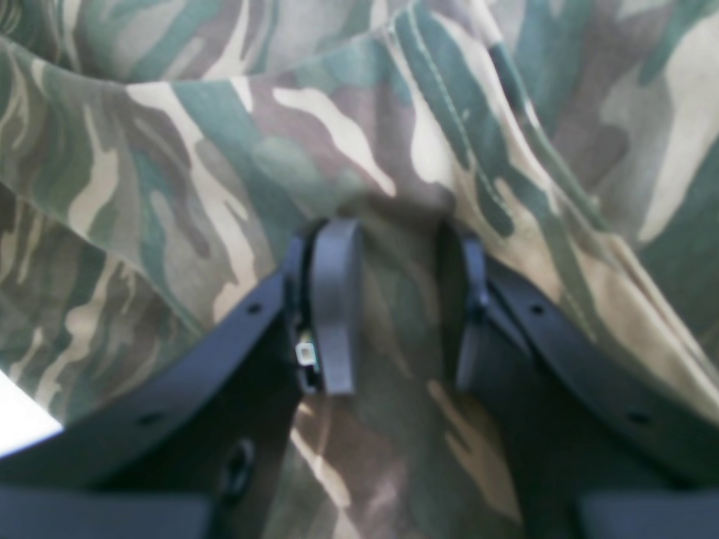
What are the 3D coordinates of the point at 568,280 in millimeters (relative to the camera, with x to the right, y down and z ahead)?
(50, 3, 94)

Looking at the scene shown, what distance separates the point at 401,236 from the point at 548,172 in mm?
41

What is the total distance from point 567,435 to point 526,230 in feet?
0.171

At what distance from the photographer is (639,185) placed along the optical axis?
0.092 meters

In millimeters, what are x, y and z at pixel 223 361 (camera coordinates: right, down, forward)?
(-22, 15, 70)

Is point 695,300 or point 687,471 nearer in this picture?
point 687,471

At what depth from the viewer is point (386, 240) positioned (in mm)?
114

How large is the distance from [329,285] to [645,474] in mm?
62

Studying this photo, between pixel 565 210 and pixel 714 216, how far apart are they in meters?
0.034

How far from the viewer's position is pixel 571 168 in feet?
0.318

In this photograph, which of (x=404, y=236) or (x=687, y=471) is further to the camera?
(x=404, y=236)

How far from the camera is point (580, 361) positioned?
0.065 m

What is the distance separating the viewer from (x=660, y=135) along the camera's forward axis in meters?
0.090

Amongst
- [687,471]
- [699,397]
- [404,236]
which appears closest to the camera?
[687,471]

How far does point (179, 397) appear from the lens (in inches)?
2.48

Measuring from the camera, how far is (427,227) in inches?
4.43

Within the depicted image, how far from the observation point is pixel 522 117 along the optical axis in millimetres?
99

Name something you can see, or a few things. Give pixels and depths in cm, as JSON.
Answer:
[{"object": "T-shirt", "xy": [666, 188], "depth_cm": 9.0}]
